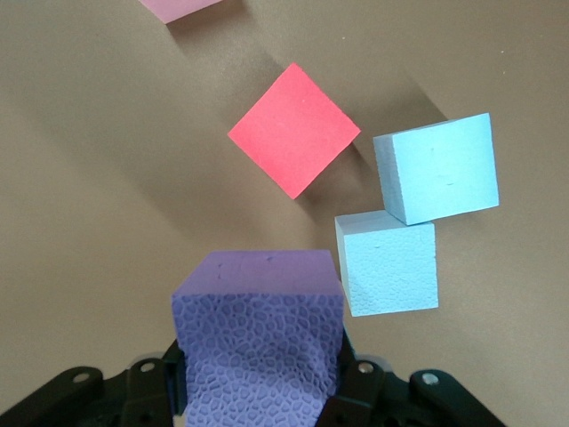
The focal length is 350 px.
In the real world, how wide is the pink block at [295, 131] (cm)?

6.0

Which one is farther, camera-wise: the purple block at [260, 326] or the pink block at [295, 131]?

pink block

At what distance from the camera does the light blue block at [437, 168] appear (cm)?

21.8

